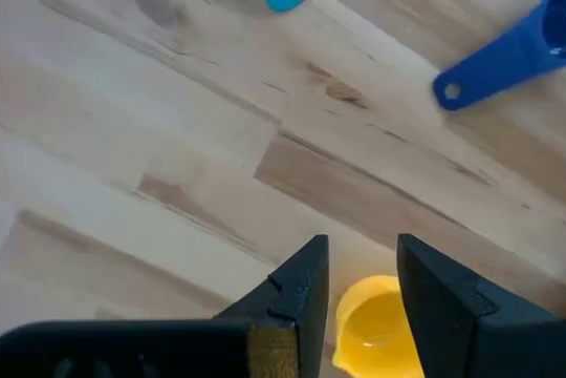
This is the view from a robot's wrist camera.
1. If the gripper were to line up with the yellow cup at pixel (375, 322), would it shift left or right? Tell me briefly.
Right for the yellow cup at pixel (375, 322).
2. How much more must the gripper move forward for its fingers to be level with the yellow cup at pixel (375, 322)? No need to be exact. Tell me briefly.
Something like 5 inches.
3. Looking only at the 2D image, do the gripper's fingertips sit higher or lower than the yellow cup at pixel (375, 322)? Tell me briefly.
The gripper's fingertips are higher in the 2D image.
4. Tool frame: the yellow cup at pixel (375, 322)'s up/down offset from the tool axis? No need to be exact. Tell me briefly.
Shift 5 inches down to line up.
